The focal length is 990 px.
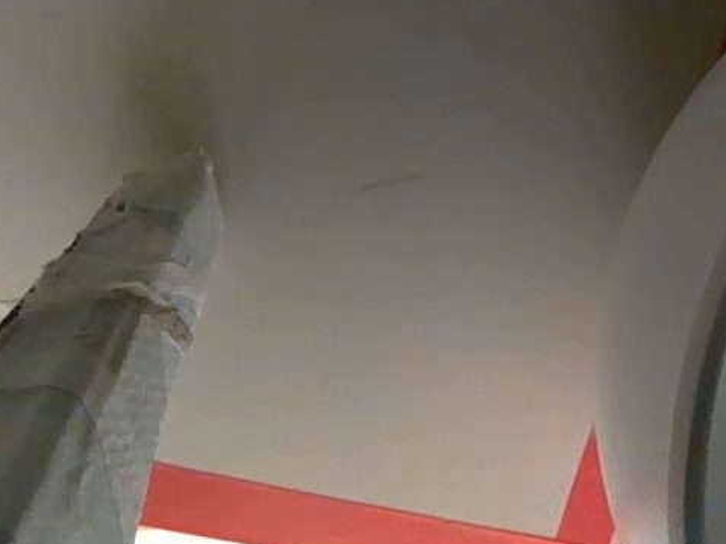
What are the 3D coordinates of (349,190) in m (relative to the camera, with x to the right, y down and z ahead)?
(-0.001, -0.011, 0.131)

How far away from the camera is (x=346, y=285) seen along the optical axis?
0.13 m

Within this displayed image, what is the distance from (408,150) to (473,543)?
6.1cm

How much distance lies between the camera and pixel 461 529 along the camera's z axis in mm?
148

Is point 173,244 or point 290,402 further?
point 290,402

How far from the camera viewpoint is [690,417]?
8.0 centimetres

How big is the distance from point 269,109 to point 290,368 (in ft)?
0.12

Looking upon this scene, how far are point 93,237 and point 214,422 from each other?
0.126ft

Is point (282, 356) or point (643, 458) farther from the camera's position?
point (282, 356)

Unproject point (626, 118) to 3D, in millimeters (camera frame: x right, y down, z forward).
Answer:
(38, -22, 136)

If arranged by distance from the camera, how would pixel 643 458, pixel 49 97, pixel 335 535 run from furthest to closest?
pixel 335 535 → pixel 49 97 → pixel 643 458

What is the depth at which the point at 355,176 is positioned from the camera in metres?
0.13

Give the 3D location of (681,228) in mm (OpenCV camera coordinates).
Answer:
(29, -4, 87)

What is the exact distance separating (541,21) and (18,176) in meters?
0.07

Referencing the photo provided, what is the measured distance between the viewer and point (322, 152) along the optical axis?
0.13m

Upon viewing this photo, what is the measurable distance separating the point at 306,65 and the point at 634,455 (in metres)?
0.07

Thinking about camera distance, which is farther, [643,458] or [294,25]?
[294,25]

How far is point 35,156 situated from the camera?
0.12 m

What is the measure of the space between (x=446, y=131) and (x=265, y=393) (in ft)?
0.14

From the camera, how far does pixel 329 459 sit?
0.14 metres

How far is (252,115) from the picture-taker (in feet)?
0.41

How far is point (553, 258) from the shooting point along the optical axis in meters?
0.14

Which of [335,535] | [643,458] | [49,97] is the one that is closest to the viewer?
[643,458]
